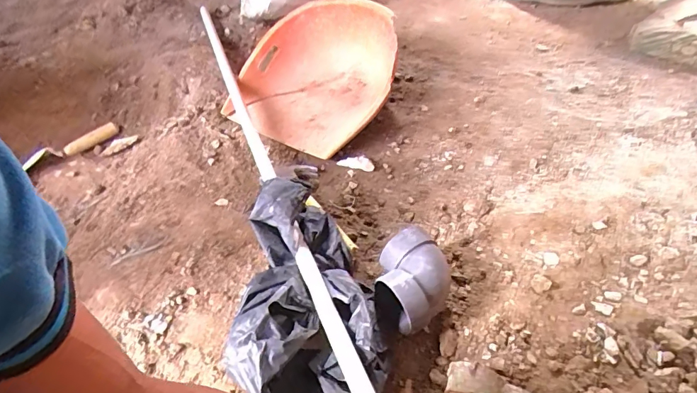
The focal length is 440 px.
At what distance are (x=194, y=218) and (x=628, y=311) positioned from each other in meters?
0.762

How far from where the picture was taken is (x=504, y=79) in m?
1.200

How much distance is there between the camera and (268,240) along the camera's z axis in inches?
29.36

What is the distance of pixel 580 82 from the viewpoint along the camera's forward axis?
1.196 metres

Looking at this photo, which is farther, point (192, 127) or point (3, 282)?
point (192, 127)

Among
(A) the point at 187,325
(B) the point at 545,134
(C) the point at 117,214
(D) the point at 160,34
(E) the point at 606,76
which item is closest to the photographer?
(A) the point at 187,325

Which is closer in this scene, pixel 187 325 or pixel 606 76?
pixel 187 325

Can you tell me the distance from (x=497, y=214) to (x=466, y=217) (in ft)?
0.198

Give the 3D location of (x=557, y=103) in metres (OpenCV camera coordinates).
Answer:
(0.523, -0.232, 1.104)

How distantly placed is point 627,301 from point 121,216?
0.936m

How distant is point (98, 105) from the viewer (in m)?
1.301

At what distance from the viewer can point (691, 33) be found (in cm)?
117.9

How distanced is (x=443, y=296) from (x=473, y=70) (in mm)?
782

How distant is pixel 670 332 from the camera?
660 millimetres

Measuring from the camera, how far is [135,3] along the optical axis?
5.930 ft

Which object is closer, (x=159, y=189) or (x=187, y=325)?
(x=187, y=325)

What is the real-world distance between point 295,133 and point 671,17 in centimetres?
112.0

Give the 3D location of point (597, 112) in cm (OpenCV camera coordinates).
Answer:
(61.3, -20.7, 108.5)

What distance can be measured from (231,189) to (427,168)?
0.423 metres

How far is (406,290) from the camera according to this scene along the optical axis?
0.635 meters

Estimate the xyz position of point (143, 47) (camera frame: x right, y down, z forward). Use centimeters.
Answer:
(-68.7, -49.9, 147.4)

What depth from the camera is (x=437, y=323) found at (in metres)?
0.690

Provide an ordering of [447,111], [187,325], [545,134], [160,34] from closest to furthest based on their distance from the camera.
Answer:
[187,325], [545,134], [447,111], [160,34]
